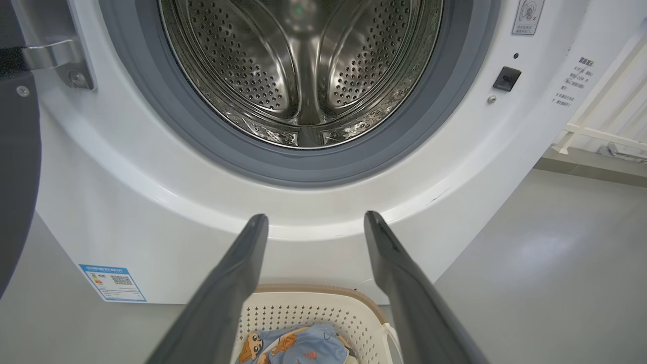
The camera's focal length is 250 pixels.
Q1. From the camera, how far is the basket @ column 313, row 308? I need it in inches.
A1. I'd say 13.9 in.

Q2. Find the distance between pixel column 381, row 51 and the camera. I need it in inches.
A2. It's 17.5 in away.

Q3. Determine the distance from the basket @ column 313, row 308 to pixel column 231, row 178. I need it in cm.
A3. ~22.1 cm

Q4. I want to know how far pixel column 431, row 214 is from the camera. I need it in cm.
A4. 28.6 cm.

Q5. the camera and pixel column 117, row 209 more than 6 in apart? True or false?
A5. true

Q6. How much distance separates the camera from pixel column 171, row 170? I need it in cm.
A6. The camera is 26.3 cm from pixel column 171, row 170.

